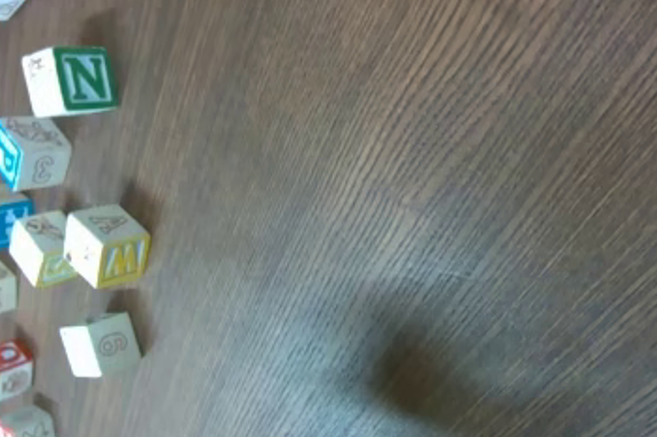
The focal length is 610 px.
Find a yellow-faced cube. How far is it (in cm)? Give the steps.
Pixel: (106, 248)
Edge pixels: (64, 246), (149, 246)
Size in the image = 149 − 64 = 85 px
Real size ≈ 4.3 cm
Depth = focal length × real size ÷ size in the image = 610 × 4.3 ÷ 85 = 30.9 cm
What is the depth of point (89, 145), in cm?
33.7
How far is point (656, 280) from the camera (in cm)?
18.1
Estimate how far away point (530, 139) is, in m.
0.19
